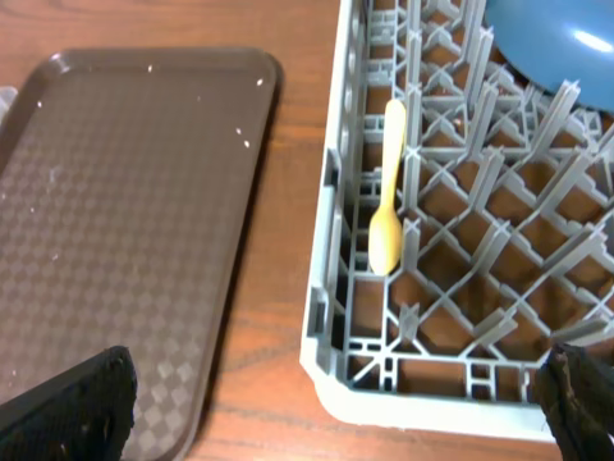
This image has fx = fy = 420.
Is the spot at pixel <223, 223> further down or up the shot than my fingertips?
up
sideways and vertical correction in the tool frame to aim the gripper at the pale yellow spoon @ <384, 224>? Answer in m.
0.039 to the right; 0.059 down
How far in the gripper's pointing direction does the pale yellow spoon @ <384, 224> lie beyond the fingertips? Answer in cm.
22.1
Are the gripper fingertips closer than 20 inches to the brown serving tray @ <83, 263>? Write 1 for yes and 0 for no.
1
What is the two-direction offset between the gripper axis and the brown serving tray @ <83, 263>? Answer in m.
0.230 to the left; 0.116 down
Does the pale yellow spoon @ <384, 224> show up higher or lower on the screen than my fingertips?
higher
